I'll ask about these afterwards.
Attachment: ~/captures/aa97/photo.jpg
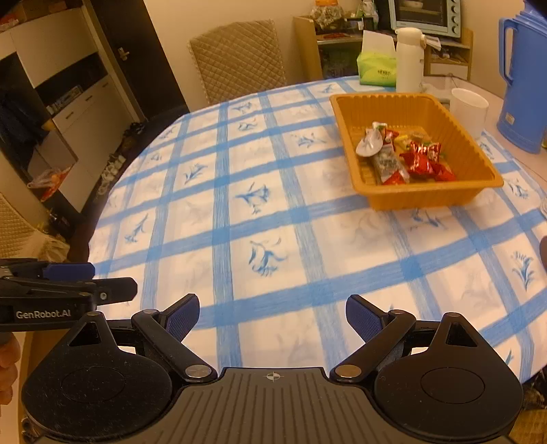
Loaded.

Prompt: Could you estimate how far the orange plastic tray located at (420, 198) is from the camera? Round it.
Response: About 11 in

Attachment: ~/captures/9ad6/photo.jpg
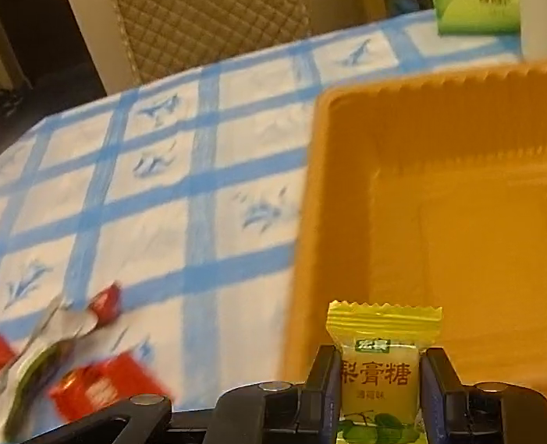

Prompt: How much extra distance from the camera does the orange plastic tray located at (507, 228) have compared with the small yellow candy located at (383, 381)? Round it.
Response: About 9 in

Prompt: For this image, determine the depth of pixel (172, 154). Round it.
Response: About 22 in

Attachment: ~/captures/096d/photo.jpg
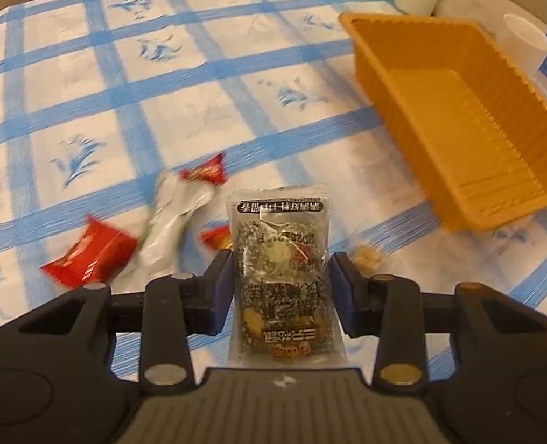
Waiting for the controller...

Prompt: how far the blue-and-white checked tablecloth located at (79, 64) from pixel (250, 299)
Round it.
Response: About 15 in

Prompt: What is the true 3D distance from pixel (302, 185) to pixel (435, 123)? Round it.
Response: About 7 in

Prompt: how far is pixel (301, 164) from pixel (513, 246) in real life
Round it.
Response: About 9 in

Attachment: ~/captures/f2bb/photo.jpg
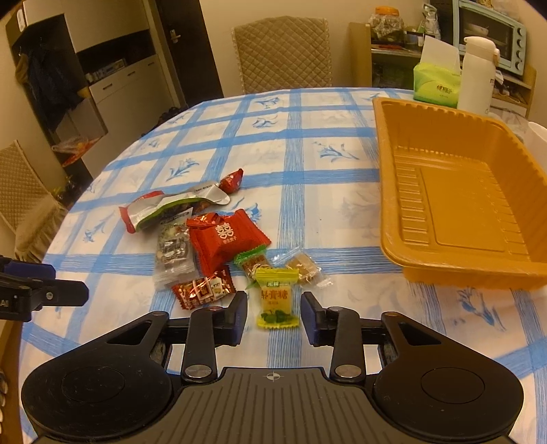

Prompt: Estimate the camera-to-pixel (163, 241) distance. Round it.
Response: About 9 in

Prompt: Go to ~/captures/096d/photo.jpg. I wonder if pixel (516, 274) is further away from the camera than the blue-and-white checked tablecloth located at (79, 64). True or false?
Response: False

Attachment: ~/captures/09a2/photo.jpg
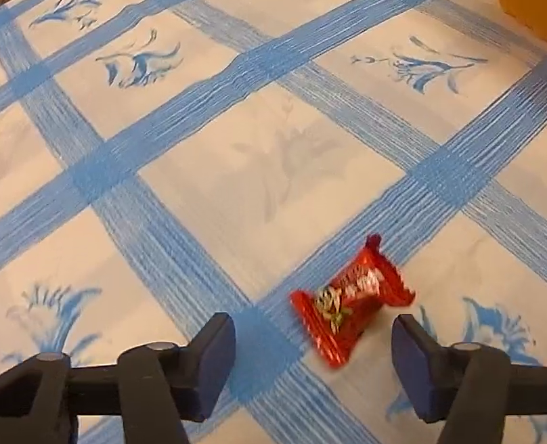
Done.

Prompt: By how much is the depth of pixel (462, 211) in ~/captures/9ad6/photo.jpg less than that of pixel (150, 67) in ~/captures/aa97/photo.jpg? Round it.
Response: 74 in

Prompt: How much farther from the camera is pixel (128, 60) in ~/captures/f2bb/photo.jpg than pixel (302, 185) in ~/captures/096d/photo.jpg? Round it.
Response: 64 in

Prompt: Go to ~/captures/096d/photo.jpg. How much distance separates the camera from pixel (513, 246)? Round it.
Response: About 13 in

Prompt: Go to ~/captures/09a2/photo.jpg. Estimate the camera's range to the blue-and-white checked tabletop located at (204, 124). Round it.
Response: About 10 in

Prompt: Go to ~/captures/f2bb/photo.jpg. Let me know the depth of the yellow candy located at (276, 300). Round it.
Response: About 7 in

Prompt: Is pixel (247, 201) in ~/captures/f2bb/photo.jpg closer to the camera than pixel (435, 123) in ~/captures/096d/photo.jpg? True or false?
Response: True

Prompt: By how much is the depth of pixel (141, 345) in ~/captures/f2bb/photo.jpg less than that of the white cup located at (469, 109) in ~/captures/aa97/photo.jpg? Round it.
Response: 10 in

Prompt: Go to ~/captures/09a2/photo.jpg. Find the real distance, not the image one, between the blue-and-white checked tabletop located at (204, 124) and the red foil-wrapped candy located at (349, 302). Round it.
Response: About 5 in

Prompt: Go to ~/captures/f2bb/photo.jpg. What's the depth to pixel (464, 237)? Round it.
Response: About 8 in

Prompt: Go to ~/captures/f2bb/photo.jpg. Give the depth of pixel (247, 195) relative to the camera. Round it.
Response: About 11 in

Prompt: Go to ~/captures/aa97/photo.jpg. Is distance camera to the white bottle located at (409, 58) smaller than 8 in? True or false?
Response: False

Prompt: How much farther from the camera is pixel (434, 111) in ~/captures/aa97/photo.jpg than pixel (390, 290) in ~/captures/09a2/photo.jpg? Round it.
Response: 8 in

